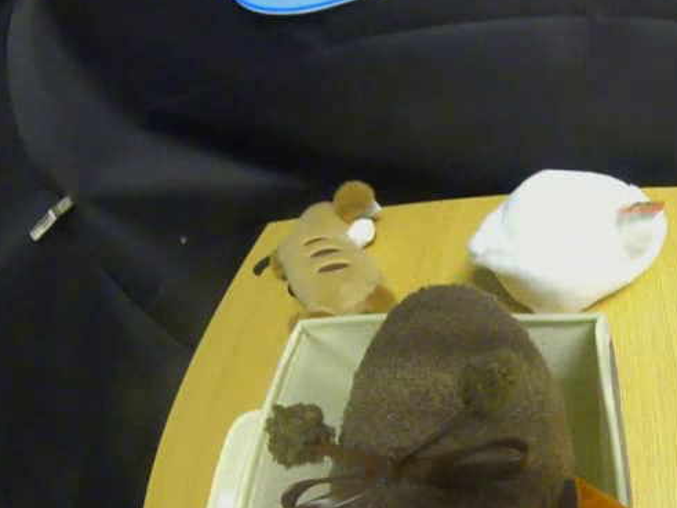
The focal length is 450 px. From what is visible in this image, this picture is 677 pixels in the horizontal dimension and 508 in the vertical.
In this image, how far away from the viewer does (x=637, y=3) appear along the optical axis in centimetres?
37.5

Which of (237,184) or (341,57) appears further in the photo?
(237,184)

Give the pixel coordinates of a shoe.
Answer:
(446, 428)

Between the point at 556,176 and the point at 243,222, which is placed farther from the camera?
the point at 243,222

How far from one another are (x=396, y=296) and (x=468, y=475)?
15.56 inches

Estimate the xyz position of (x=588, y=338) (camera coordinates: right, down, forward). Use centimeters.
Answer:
(12.5, 4.9, 20.0)

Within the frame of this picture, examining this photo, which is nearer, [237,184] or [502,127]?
[502,127]

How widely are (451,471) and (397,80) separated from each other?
54.7cm

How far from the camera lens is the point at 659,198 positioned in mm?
460

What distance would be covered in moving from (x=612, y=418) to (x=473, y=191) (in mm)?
524

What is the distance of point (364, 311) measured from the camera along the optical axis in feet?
1.564

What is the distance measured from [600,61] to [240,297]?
0.582 m

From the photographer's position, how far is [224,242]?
2.823ft

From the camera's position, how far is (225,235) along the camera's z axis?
0.847 metres

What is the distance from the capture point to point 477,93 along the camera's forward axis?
528mm

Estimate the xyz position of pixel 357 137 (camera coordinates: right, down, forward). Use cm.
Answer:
(1.6, -18.6, 63.1)

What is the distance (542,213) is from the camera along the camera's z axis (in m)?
0.347

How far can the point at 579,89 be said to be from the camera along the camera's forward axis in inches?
18.84
